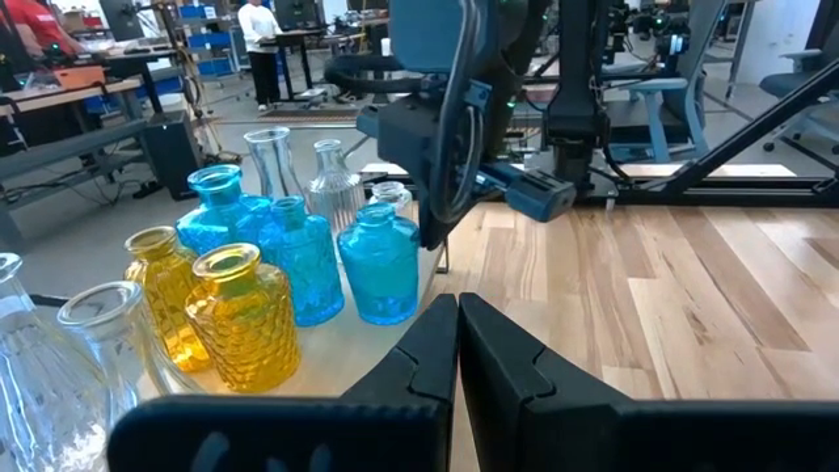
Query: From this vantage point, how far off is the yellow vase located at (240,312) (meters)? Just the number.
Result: 0.29
